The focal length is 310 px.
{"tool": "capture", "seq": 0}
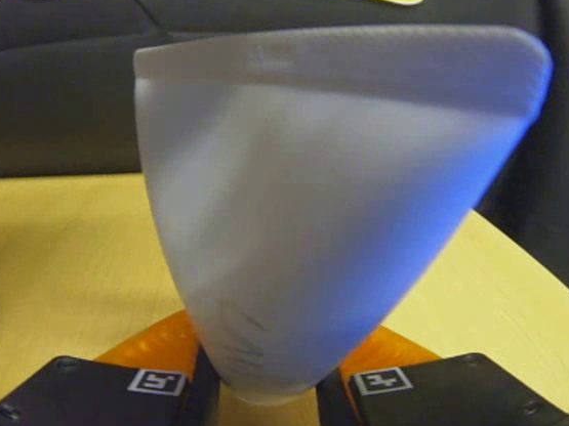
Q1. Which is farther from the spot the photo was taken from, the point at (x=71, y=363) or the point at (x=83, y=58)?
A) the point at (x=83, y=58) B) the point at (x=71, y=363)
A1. A

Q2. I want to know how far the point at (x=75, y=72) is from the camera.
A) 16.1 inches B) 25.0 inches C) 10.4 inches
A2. C

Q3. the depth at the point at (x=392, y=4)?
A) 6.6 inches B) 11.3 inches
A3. B

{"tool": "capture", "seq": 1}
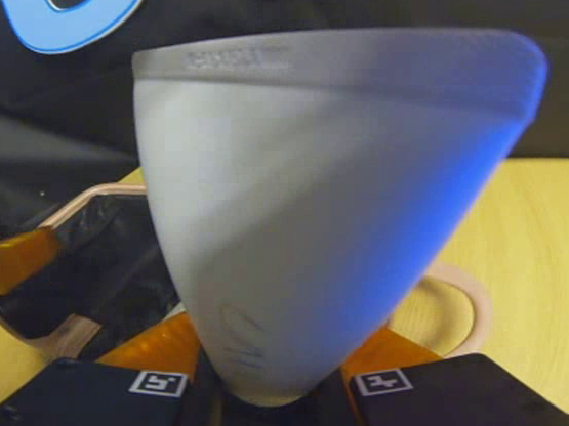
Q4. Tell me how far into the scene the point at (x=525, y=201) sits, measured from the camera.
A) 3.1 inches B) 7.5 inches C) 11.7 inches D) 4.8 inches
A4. C

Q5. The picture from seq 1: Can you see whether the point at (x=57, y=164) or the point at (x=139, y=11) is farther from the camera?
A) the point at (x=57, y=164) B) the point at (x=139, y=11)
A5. A

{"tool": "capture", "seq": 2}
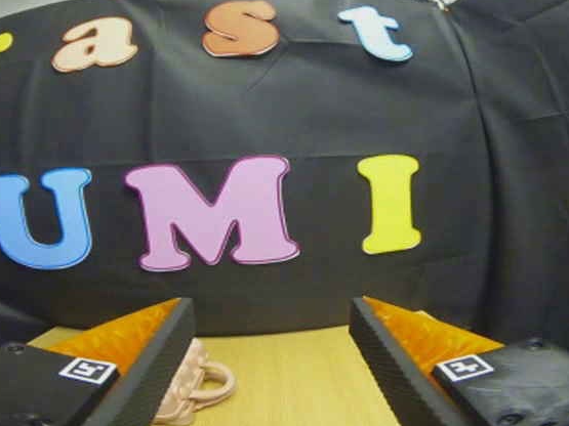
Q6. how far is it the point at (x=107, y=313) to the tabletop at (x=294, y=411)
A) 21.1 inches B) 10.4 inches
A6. A

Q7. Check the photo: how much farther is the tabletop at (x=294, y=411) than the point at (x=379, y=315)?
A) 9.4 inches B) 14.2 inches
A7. B

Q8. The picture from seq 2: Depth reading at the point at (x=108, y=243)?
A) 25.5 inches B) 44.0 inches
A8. A

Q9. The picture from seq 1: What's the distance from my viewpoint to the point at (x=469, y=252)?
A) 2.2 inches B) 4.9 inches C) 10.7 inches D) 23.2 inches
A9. C

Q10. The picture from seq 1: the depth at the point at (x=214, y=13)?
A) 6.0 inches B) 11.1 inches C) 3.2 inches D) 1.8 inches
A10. B

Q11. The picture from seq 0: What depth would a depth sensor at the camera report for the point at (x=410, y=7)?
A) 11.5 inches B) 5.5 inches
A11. A

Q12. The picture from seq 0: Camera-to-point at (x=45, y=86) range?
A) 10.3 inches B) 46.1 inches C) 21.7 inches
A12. A

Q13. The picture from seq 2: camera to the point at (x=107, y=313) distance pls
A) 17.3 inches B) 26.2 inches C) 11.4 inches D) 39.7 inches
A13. B

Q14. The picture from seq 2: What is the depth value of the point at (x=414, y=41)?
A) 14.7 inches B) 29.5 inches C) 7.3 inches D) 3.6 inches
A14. B

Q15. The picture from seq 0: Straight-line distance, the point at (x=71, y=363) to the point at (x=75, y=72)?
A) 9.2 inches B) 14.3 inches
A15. B

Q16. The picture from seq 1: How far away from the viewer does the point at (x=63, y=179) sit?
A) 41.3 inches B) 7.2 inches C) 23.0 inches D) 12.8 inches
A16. C

